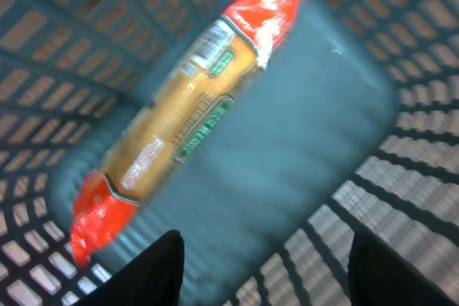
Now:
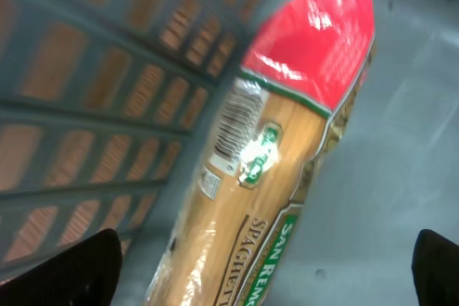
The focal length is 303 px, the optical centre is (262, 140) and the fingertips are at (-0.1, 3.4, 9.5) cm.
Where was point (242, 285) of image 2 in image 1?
[188, 132]
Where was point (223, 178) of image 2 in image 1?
[199, 68]
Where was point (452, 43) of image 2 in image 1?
[329, 41]
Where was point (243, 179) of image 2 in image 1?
[209, 72]
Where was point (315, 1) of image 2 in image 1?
out of view
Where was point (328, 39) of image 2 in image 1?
[270, 15]
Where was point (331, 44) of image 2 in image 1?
[270, 19]
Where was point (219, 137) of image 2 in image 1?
[200, 47]
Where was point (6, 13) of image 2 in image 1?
out of view
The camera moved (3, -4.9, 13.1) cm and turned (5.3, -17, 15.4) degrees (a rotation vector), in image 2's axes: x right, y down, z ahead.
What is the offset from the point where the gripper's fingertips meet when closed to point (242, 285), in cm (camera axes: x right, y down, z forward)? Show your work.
Match in image 1: (188, 132)
Lens distortion: small
Without the rotation = (188, 132) rotated by (-5.3, 17, -15.4) degrees = (282, 167)
Disparity in y = 167 - 285 = -118 px
Pixels from centre = 167 - 140 = 27 px
Depth = (focal length × move down - pixels from centre × move ahead) / disparity = (303 × (-4.9) - 27 × 13.1) / (-118) = (-1484.7 - 353.7) / (-118) = -1838.4 / (-118) = 15.6 cm
Right of the camera = (x - centre x) × depth / focal length = (242 - 262) × 15.6 / 303 = -1.0 cm
Down from the camera = (y - centre y) × depth / focal length = (285 - 140) × 15.6 / 303 = 7.5 cm
Offset = (right, down, depth) - fingertips = (-1.0, 7.5, 15.6) - (-0.1, 3.4, 9.5) = (-0.9, 4.1, 6.1) cm
Between the fingers? no
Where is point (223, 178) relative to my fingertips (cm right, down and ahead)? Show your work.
Match in image 1: (199, 68)
Lens distortion: small
Without the rotation = (199, 68) rotated by (-5.3, 17, -15.4) degrees = (277, 105)
Disparity in y = 105 - 178 = -73 px
Pixels from centre = 105 - 140 = -35 px
Depth = (focal length × move down - pixels from centre × move ahead) / disparity = (303 × (-4.9) - (-35) × 13.1) / (-73) = (-1484.7 - (-458.5)) / (-73) = -1026.2 / (-73) = 14.1 cm
Right of the camera = (x - centre x) × depth / focal length = (223 - 262) × 14.1 / 303 = -1.8 cm
Down from the camera = (y - centre y) × depth / focal length = (178 - 140) × 14.1 / 303 = 1.8 cm
Offset = (right, down, depth) - fingertips = (-1.8, 1.8, 14.1) - (-0.1, 3.4, 9.5) = (-1.7, -1.6, 4.6) cm
Between the fingers? no
